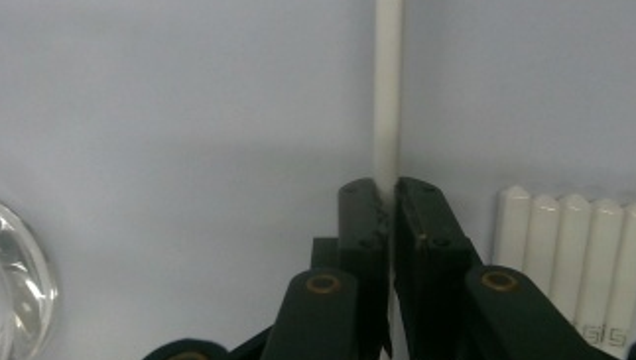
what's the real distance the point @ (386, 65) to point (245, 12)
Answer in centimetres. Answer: Best guess: 4.3 centimeters.
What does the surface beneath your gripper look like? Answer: A plain, smooth, pale grey surface.
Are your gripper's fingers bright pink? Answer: No, they're black.
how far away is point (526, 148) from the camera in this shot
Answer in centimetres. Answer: Its depth is about 11.2 centimeters.
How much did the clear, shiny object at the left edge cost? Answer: I can't tell its price from a photo.
